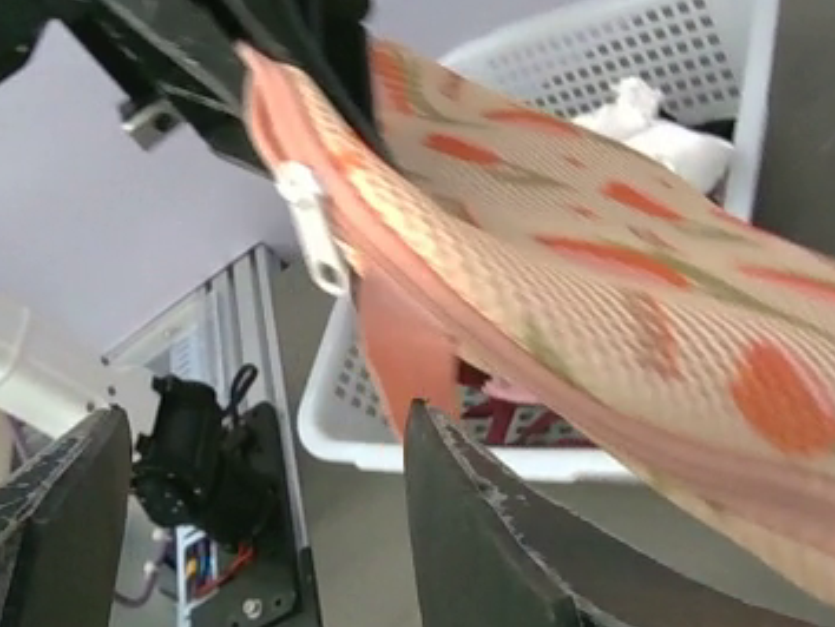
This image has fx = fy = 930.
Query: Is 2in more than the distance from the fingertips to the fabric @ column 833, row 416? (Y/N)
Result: N
